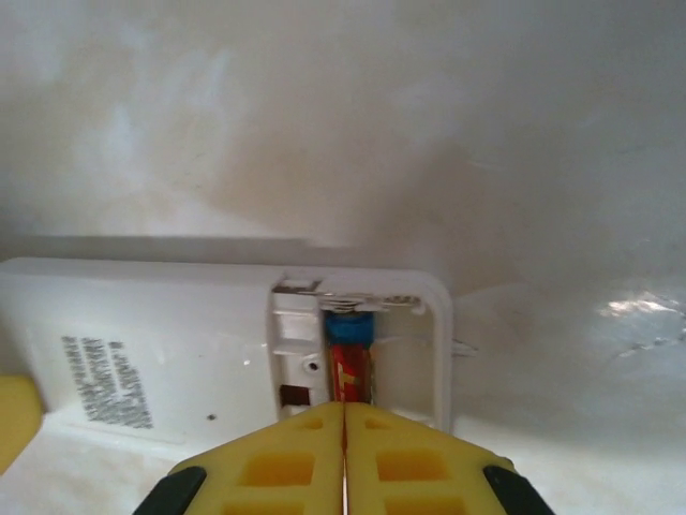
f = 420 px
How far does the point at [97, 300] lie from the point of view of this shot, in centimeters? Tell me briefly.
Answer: The z-distance from the camera to the point at [97, 300] is 10 cm.
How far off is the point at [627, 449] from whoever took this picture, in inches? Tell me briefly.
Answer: The distance between the lens and the point at [627, 449] is 4 in.
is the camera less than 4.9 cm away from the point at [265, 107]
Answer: Nope.
